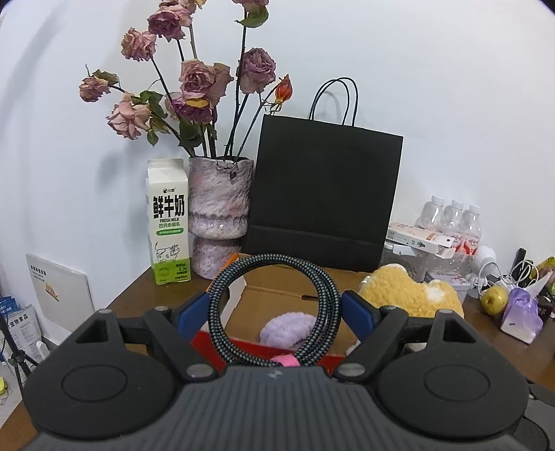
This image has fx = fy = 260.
Measured from the camera, point (409, 266) is 48.7 centimeters away.
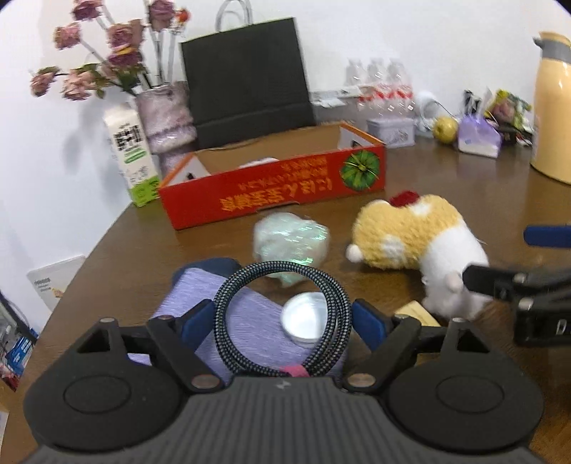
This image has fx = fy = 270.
Measured from the camera, point (100, 227) is 71.5 centimeters away.
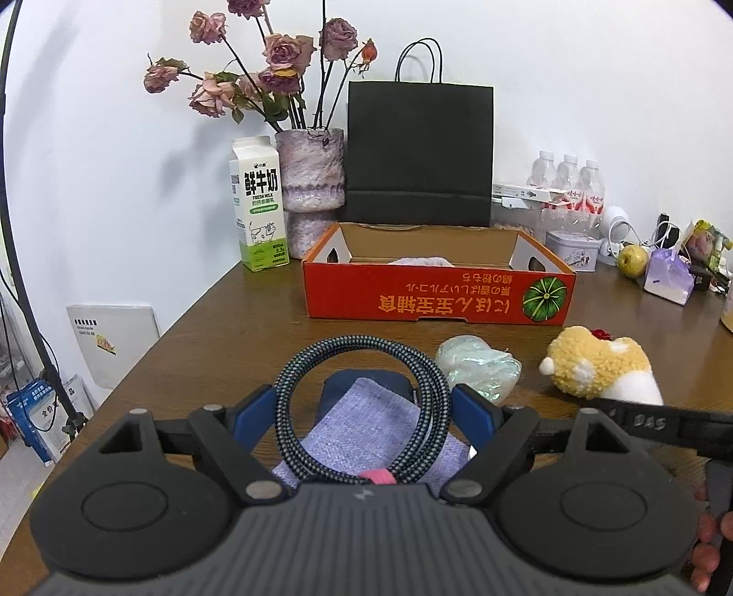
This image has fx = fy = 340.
Measured from the camera, point (589, 71) is 50.9 centimeters away.
